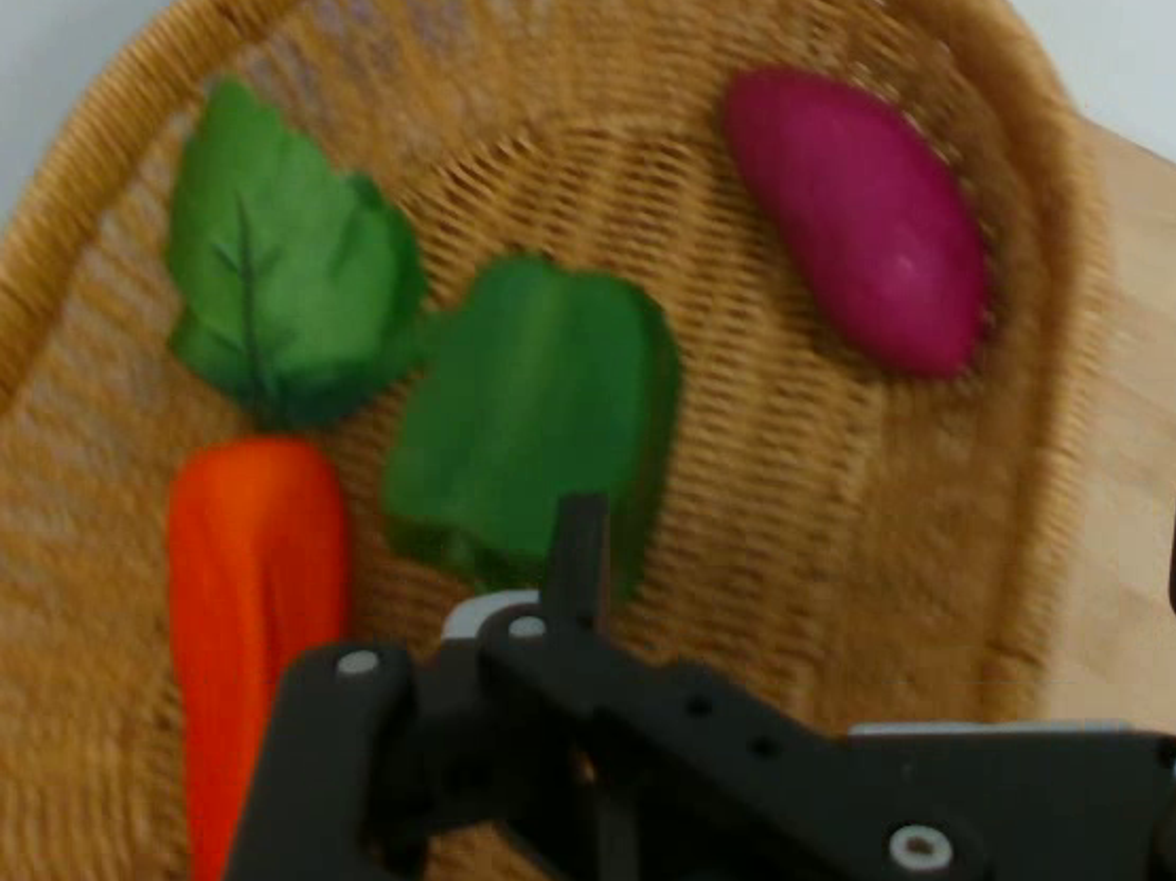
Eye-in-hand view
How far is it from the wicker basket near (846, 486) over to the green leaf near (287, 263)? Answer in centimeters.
The distance is about 16.1 centimeters.
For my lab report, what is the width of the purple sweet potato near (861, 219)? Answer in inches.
Probably around 1.8 inches.
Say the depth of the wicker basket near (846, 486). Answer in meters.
It's roughly 0.342 meters from the lens.
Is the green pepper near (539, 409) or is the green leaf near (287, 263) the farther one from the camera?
It would be the green leaf.
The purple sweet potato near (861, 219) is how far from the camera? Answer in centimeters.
I'd estimate 31.9 centimeters.
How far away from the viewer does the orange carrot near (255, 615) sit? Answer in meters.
Roughly 0.304 meters.
